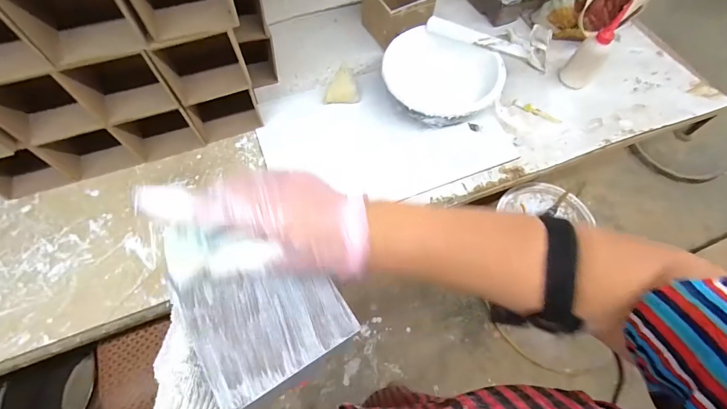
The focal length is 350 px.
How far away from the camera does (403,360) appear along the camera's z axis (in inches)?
45.30

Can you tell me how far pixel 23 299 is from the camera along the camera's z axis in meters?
0.545

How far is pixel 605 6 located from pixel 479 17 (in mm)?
255

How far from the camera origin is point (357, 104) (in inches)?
28.01

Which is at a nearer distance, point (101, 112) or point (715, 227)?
point (101, 112)

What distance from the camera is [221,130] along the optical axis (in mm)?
664

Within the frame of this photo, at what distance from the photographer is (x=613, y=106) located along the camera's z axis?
0.744 metres

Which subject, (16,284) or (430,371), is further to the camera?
(430,371)

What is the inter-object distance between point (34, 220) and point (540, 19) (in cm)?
109.1

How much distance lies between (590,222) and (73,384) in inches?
65.36

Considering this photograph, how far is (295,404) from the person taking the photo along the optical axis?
1098 millimetres

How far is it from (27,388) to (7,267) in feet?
2.227

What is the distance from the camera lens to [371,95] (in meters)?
0.715

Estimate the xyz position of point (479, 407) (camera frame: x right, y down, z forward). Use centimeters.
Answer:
(7.0, 12.2, 21.2)

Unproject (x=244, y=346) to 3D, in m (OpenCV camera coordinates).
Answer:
(-0.083, 0.099, 0.248)

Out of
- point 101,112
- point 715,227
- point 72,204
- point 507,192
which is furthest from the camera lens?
point 715,227

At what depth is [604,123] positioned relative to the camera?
2.339 feet

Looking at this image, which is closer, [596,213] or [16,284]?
[16,284]

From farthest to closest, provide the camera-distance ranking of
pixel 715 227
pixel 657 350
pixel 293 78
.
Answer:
1. pixel 715 227
2. pixel 293 78
3. pixel 657 350

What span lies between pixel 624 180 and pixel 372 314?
118.8 centimetres

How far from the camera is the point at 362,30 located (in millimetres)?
833

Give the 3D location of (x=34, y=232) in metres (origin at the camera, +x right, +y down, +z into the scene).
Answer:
(-0.548, 0.047, 0.589)

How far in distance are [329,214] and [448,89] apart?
1.614ft
